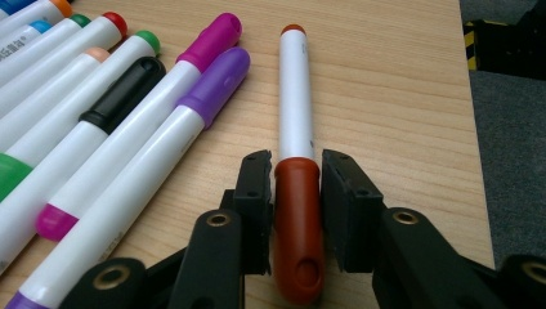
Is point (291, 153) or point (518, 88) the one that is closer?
point (291, 153)

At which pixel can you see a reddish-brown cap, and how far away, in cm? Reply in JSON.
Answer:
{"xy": [298, 205], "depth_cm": 8.4}

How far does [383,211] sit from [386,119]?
81 mm

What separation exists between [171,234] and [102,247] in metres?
0.023

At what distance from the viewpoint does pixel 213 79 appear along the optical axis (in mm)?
128

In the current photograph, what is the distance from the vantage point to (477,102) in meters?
1.054

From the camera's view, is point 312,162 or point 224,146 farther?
point 224,146

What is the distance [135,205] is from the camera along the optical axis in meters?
0.104

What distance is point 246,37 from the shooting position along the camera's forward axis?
17.1 cm

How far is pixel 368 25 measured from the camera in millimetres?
177

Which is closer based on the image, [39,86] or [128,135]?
[128,135]

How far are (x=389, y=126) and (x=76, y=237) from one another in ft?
0.443

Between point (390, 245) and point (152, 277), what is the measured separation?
52mm

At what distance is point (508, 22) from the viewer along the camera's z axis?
51.55 inches

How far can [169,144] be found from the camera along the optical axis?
0.113m

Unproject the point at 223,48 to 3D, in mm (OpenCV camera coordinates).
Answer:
(-26, -56, 146)

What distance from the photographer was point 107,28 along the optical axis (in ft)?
0.511

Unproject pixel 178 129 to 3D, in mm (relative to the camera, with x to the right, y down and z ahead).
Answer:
(-39, -10, 115)
